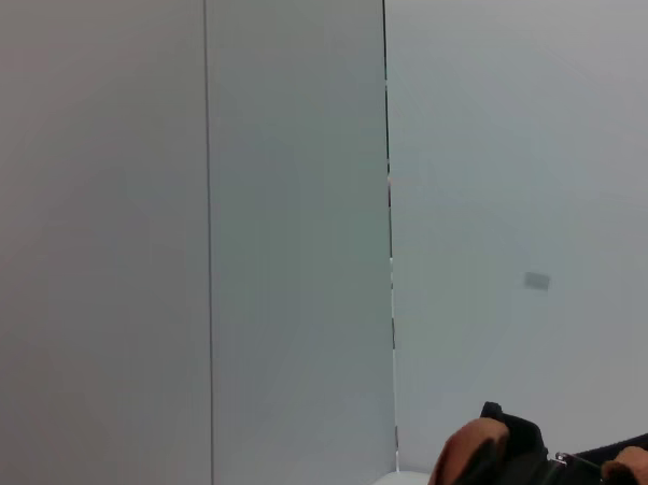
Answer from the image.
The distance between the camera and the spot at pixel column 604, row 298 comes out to 87 cm.
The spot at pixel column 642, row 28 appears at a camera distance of 85 cm.
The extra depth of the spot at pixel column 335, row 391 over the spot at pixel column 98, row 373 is 33 cm.
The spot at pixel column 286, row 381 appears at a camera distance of 80 cm.
